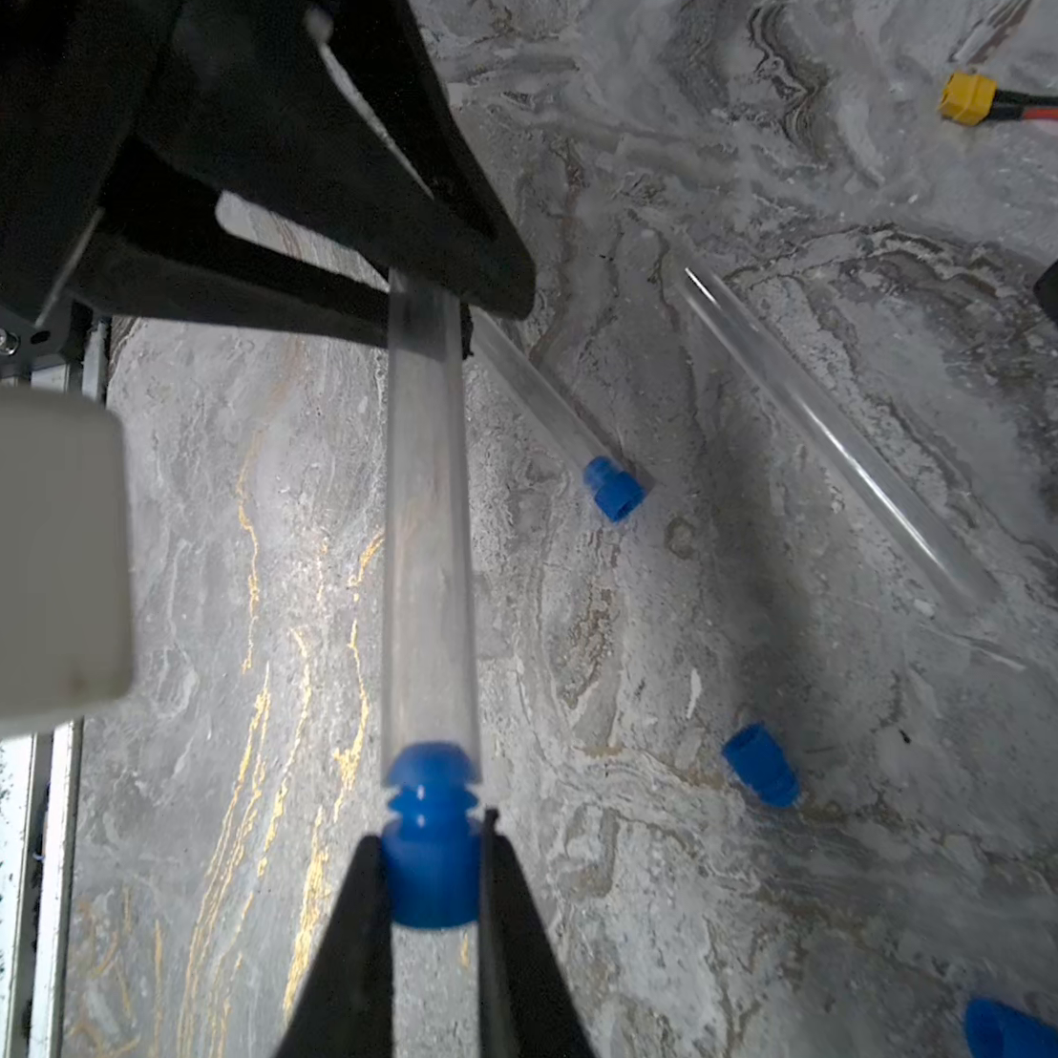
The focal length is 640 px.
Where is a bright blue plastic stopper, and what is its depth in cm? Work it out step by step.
Location: (432, 853)
Opposite edges: (382, 835), (479, 835)
Size in the image = 479 − 382 = 97 px
Actual size ≈ 1.4 cm
Depth = focal length × actual size / size in the image = 640 × 1.4 / 97 = 9.2 cm
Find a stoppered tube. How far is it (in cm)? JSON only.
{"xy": [553, 414], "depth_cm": 25.4}
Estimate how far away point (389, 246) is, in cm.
11.3
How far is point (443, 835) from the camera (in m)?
0.089
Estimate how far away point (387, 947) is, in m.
0.075
